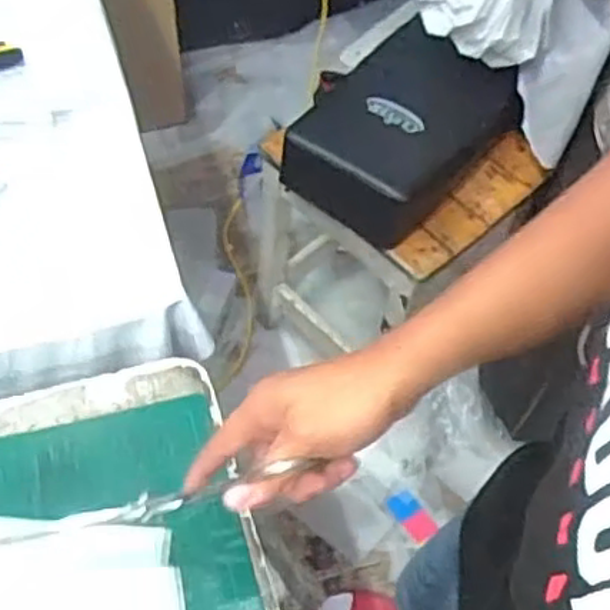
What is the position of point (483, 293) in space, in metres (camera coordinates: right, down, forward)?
(0.096, -0.006, 0.459)

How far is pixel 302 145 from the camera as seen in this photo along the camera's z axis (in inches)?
43.48

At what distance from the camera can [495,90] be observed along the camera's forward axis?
1.169m

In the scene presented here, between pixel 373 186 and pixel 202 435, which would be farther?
pixel 373 186

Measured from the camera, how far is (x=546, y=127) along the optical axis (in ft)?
3.659

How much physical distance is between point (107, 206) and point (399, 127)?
527 mm

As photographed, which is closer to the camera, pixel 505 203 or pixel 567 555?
pixel 567 555

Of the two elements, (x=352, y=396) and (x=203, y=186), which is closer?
(x=352, y=396)

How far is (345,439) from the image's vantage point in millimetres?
468

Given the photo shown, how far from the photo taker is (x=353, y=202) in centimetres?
111.5

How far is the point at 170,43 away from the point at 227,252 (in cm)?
56.2

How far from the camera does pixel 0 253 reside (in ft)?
2.256

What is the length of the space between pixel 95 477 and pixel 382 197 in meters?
0.629

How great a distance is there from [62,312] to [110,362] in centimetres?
6.3

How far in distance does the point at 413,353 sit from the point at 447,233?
2.331ft

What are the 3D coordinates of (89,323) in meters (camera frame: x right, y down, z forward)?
(-0.172, 0.015, 0.662)

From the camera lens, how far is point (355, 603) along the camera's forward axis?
4.165 ft

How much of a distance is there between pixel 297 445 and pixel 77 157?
1.289ft

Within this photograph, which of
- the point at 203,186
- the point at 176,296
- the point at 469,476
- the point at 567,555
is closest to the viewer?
the point at 567,555

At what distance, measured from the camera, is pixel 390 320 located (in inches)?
46.36

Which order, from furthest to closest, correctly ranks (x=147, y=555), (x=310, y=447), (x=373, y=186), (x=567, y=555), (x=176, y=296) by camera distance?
(x=373, y=186), (x=176, y=296), (x=147, y=555), (x=310, y=447), (x=567, y=555)

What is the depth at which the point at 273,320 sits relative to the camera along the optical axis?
1.572m

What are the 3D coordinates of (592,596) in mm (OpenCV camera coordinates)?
(98, 100, 293)
